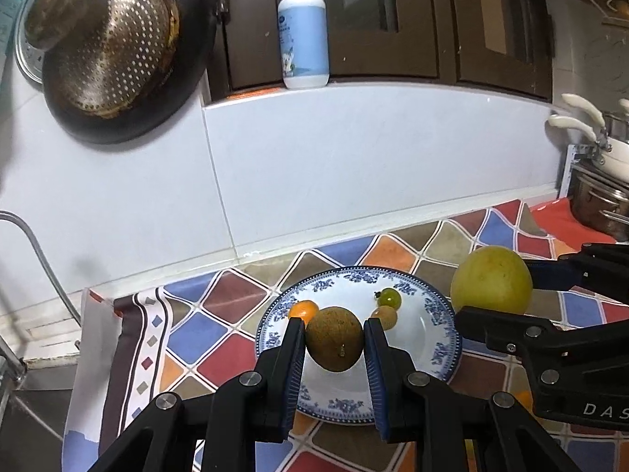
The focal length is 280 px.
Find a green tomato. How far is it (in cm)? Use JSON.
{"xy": [390, 297], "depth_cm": 31.7}
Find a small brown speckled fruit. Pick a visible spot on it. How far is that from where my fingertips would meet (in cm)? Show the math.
Where the fingertips would meet: pixel (333, 327), depth ≈ 13.1 cm
Small brown speckled fruit: pixel (335, 338), depth ≈ 11.0 cm
Ahead = object depth - fingertip depth = 11.0 - 13.1 = -2.1 cm
Right of the fingertips ≈ 0.1 cm
Down from the fingertips ≈ -0.1 cm
Total distance = √(ahead² + right² + down²) = √((-2.1)² + 0.1² + (-0.1)²) = 2.1 cm
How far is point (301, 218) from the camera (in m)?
0.382
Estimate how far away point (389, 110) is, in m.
0.340
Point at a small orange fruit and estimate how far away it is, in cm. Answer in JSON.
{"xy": [304, 310], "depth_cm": 30.4}
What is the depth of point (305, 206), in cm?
37.4
